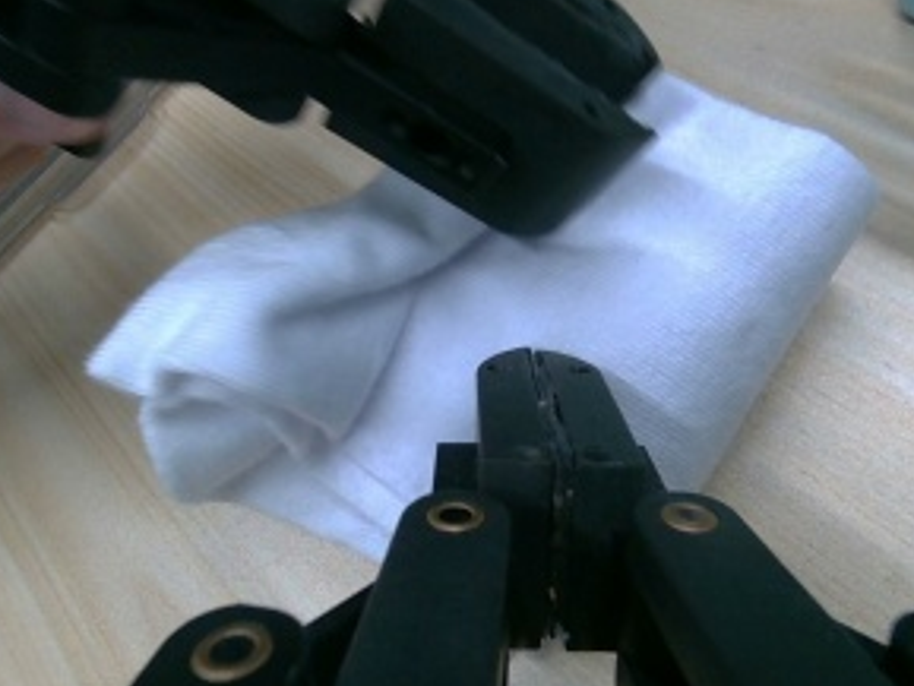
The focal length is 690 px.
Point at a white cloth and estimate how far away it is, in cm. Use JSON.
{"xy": [295, 352], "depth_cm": 9.8}
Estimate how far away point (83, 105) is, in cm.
8.1
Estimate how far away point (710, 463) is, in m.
0.103
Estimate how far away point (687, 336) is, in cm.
8.9
